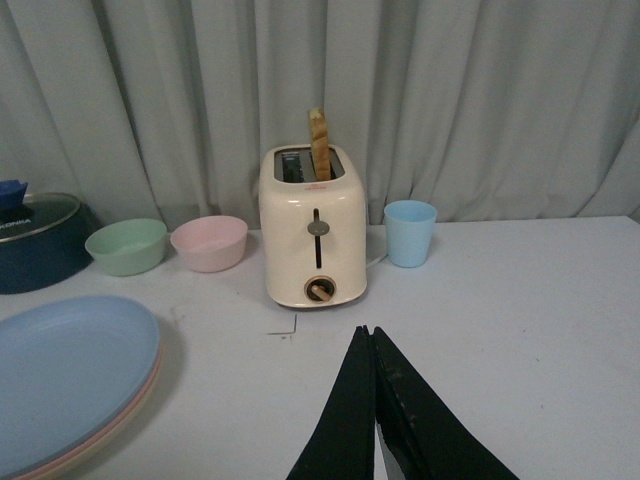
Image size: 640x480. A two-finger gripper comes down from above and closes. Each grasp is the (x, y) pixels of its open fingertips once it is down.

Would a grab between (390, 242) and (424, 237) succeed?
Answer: No

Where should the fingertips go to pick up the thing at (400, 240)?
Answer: [[377, 234], [437, 241]]

